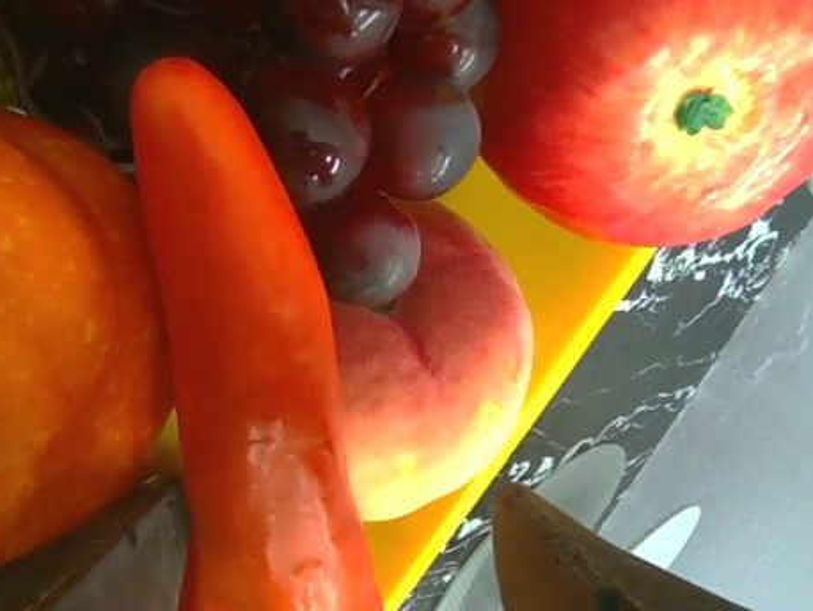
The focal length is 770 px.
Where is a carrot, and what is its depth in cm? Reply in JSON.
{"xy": [284, 594], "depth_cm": 12.1}
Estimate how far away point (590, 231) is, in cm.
15.3
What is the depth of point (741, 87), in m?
0.124
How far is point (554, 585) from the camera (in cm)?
10.6
